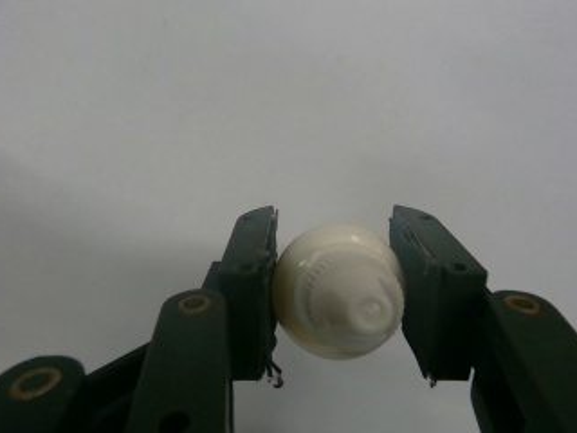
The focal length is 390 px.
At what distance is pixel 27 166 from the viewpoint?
16.4 centimetres

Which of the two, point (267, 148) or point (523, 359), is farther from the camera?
point (267, 148)

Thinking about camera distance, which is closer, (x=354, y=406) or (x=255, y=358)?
(x=255, y=358)

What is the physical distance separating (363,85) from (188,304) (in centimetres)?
14.0

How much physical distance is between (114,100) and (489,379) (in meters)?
0.170

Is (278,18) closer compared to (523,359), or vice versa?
(523,359)

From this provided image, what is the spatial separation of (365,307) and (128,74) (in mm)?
152

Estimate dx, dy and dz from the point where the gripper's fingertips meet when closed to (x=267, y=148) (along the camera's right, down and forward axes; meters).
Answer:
(-0.021, -0.036, 0.059)

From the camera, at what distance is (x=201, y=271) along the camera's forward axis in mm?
163

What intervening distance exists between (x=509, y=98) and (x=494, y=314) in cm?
15.3

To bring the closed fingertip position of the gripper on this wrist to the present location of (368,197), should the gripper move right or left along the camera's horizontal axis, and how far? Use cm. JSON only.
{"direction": "right", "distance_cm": 2.3}

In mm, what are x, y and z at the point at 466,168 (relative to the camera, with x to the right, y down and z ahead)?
(81, -22, 175)

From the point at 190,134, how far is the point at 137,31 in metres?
0.053

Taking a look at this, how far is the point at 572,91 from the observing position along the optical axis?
183mm

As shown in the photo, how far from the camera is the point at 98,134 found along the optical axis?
0.550ft

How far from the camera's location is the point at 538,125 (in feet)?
0.589

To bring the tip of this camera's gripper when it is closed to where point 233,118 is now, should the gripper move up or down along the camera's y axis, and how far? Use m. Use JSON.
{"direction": "up", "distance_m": 0.049}

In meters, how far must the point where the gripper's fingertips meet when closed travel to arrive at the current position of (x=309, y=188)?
0.061

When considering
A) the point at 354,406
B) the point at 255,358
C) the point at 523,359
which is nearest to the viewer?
the point at 523,359

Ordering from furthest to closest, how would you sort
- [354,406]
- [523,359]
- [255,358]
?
[354,406] > [255,358] > [523,359]

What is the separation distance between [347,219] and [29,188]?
0.132 meters

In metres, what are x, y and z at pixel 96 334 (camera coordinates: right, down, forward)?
(-0.076, 0.047, 0.158)

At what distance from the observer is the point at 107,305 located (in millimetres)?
160

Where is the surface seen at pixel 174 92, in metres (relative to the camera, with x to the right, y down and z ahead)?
(-0.050, -0.054, 0.172)

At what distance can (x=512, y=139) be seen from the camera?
0.178 m

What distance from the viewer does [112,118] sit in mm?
169

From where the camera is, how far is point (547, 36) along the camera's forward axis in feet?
0.608
